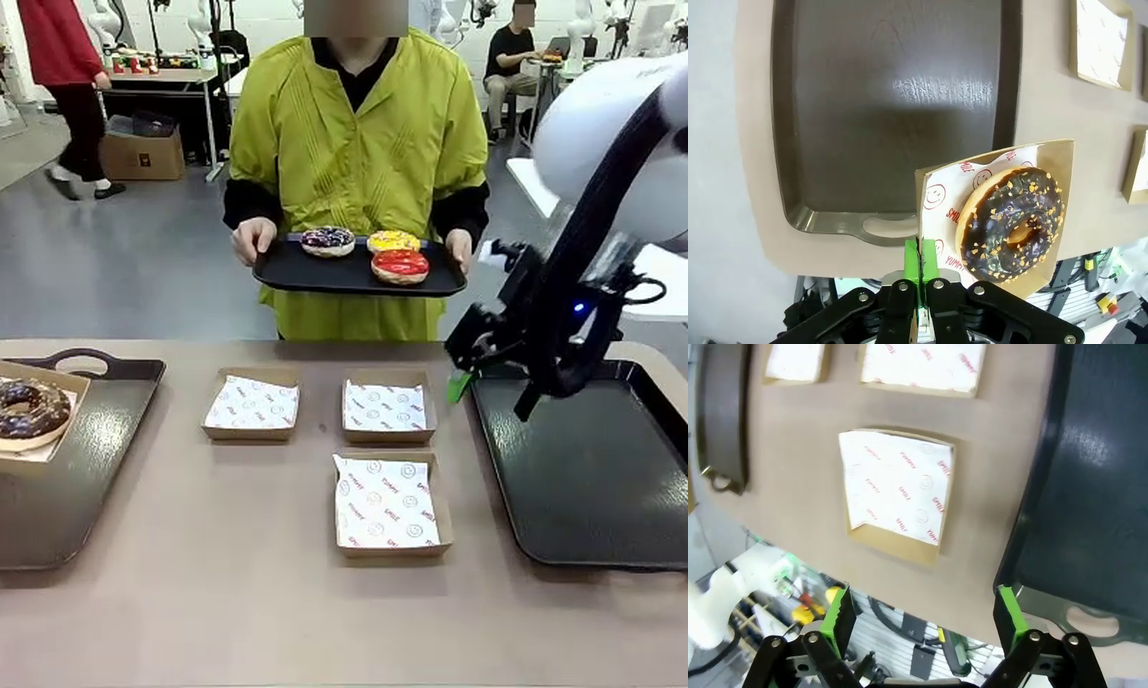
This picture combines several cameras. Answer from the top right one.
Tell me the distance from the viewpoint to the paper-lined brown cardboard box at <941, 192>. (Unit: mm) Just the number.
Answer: 143
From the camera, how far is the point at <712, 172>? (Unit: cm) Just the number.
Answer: 30.2
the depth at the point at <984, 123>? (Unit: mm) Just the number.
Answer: 315
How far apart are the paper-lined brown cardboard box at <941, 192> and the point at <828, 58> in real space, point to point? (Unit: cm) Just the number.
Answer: 22.4
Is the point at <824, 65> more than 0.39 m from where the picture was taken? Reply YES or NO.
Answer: NO.
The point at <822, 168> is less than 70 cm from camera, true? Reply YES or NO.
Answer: YES.
